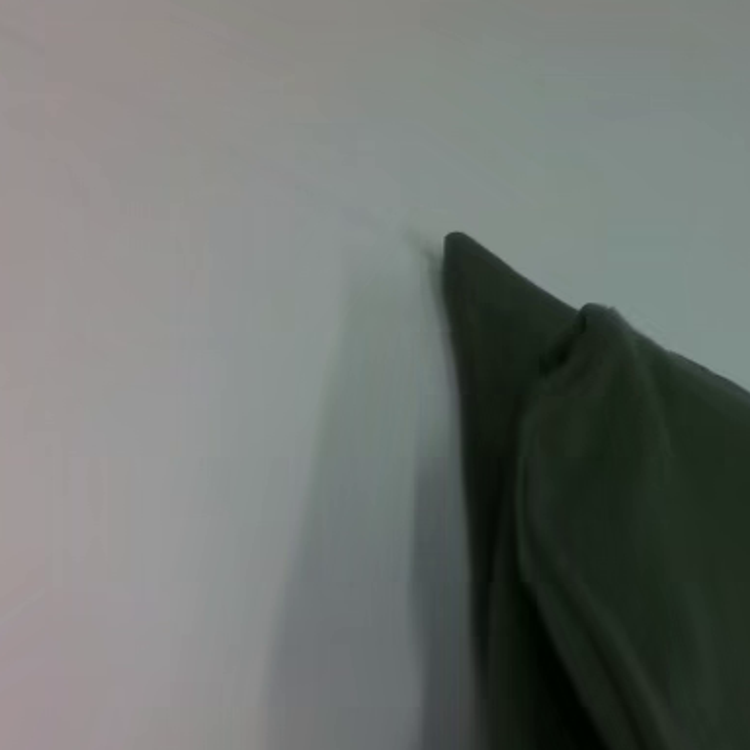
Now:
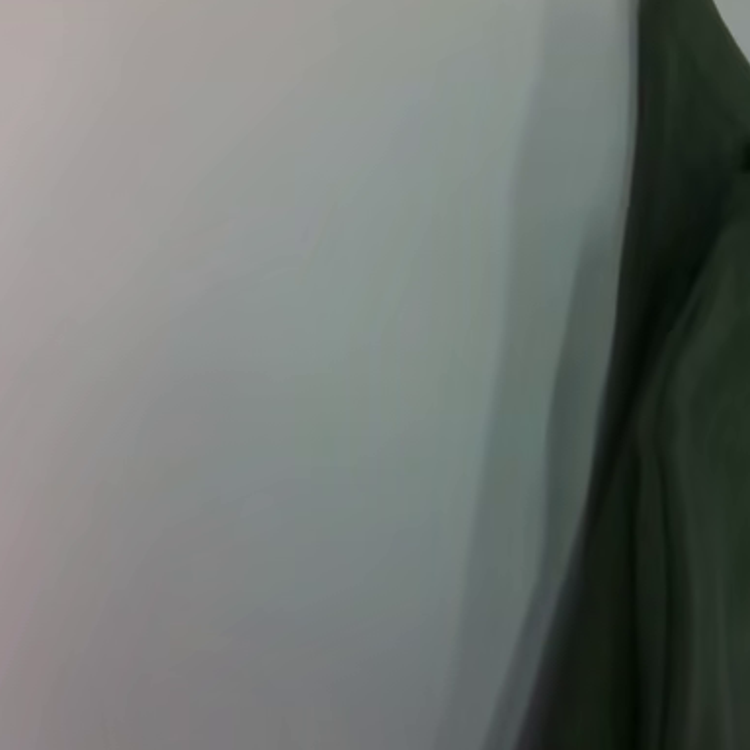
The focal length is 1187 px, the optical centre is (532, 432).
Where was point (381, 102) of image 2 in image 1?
out of view
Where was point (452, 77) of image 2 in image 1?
[248, 747]
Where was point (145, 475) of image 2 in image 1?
out of view
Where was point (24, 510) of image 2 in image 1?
out of view
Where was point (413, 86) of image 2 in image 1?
out of view
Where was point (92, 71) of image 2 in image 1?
out of view
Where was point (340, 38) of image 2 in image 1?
out of view
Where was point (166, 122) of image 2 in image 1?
out of view
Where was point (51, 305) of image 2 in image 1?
out of view
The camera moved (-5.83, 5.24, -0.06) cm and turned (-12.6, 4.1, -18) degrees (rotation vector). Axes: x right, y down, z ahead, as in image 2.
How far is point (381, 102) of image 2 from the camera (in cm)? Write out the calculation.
In image 1: out of view, so can't triangulate
Estimated depth ≈ 19.6 cm
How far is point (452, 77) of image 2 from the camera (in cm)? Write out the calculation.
In image 1: (248, 747)
Lens distortion: small
Without the rotation = (248, 747) rotated by (12.6, -4.1, 18) degrees = (122, 372)
Parallax in x = 122 − 452 = -330 px
Pixels from centre = 122 − 532 = -410 px
Depth = (focal length × move right − pixels from centre × move ahead) / parallax = (1187 × (-5.83) − (-410) × (-0.06)) / (-330) = (-6920.21 − 24.6) / (-330) = -6944.81 / (-330) = 21.0 cm
